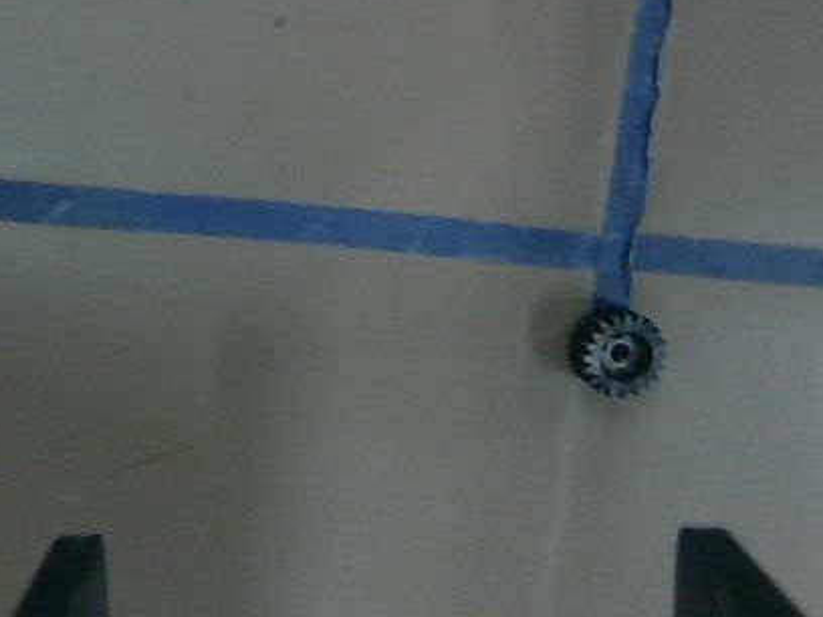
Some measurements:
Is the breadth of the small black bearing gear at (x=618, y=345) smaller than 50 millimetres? yes
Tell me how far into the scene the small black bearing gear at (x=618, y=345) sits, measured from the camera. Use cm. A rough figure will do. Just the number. 24
